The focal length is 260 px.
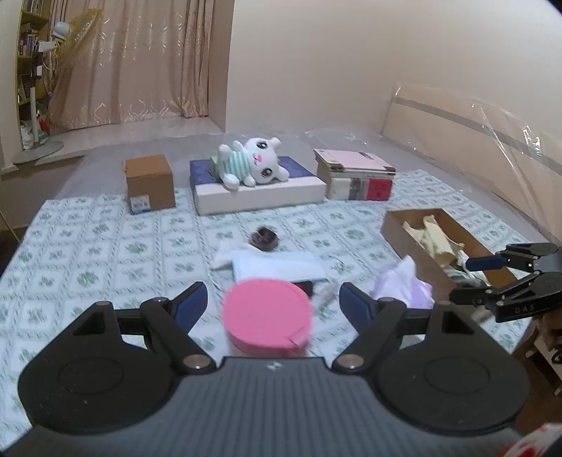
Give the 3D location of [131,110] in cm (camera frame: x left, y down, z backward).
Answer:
(113.0, -88.1, -171.8)

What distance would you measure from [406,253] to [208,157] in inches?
31.82

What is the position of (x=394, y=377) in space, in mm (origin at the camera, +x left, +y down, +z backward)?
(-28, 37, -50)

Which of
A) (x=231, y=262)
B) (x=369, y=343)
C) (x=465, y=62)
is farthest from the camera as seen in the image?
(x=465, y=62)

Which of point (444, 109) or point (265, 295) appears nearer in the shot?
point (265, 295)

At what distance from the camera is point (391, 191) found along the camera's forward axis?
34.59 inches

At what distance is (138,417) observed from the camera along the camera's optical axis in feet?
0.122

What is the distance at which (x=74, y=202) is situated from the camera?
2.020 ft

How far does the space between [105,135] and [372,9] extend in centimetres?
203.0

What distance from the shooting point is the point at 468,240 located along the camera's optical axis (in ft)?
1.802

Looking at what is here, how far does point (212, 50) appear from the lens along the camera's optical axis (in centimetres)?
153.6

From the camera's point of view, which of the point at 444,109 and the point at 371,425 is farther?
the point at 444,109

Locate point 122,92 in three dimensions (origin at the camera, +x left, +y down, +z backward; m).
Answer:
(1.177, -1.009, -1.610)

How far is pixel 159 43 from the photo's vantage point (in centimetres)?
153.9

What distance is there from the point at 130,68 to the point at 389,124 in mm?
2052

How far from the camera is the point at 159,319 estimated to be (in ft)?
0.261

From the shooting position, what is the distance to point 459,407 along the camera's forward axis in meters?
0.035

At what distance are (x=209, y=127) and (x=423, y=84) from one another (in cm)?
151.3

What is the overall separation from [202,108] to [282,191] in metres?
1.561

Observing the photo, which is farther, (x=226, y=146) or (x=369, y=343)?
(x=226, y=146)

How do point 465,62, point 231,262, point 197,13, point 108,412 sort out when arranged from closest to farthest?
point 108,412 → point 231,262 → point 465,62 → point 197,13

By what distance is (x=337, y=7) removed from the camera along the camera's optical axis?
1229 millimetres

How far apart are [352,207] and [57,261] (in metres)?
0.776
